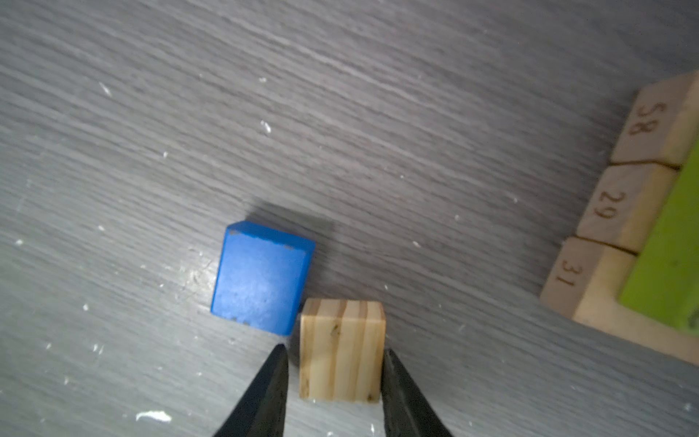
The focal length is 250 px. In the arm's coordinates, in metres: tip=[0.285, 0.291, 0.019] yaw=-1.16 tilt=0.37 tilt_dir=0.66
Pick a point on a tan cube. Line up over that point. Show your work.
Tan cube: at (340, 348)
Going straight down, the gripper lands at: (334, 359)
Error right in the image ≈ 0.004 m
Error up in the image ≈ 0.011 m
Image right, in the arm's axes = (cos(yaw), sin(yaw)) = (cos(-1.16), sin(-1.16)) = (0.399, -0.917)
Image up, in the arm's axes = (-sin(yaw), cos(yaw)) = (0.917, 0.399)
Move = error right · image right + error up · image up = 0.004 · (0.399, -0.917) + 0.011 · (0.917, 0.399) = (0.012, 0.001) m
New position = tip + move = (0.285, 0.291) + (0.012, 0.001) = (0.297, 0.292) m
Distance to move = √(0.012² + 0.001²) = 0.012 m
Already lined up (within 0.02 m)? 0.012 < 0.02, so yes
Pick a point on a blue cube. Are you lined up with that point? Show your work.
Blue cube: at (261, 276)
Going straight down, the gripper lands at: (334, 359)
Error right in the image ≈ -0.022 m
Error up in the image ≈ 0.035 m
Image right, in the arm's axes = (cos(yaw), sin(yaw)) = (cos(-1.16), sin(-1.16)) = (0.399, -0.917)
Image up, in the arm's axes = (-sin(yaw), cos(yaw)) = (0.917, 0.399)
Move = error right · image right + error up · image up = -0.022 · (0.399, -0.917) + 0.035 · (0.917, 0.399) = (0.023, 0.034) m
New position = tip + move = (0.285, 0.291) + (0.023, 0.034) = (0.308, 0.325) m
Distance to move = √(0.023² + 0.034²) = 0.041 m
Lined up (within 0.02 m)? 0.041 ≥ 0.02, so no
